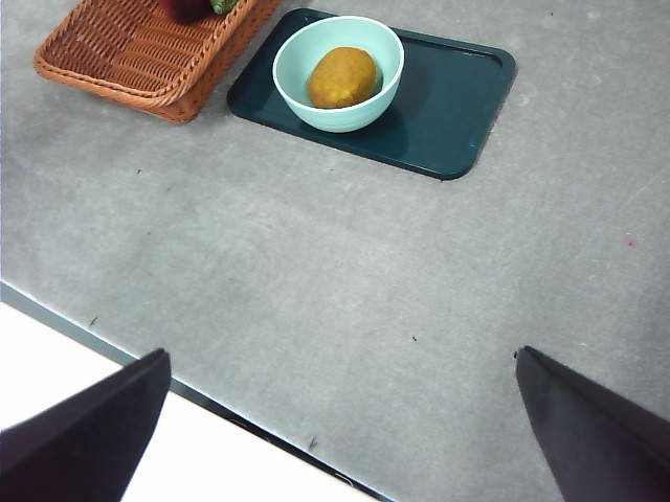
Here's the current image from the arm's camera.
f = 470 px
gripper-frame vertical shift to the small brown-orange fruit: Up by 0.06 m
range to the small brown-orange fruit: 0.43 m
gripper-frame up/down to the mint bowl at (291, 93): Up by 0.05 m
